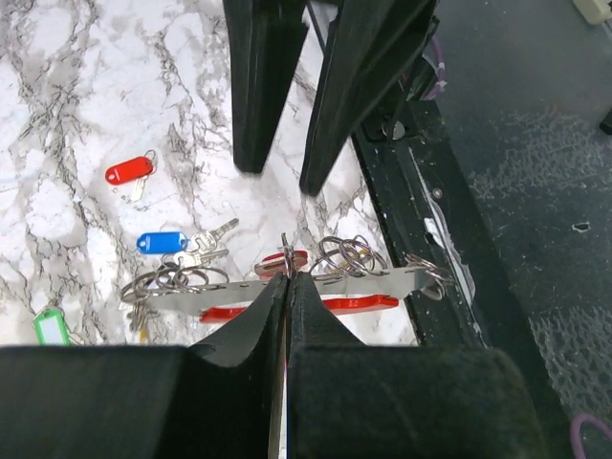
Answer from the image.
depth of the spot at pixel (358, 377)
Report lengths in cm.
3.2 cm.
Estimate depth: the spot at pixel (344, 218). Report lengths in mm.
422 mm.
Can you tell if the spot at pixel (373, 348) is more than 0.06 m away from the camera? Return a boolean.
False
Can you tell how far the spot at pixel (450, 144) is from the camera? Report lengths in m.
0.483 m.
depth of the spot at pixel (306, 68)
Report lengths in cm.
49.2 cm.
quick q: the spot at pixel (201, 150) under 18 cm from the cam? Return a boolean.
False
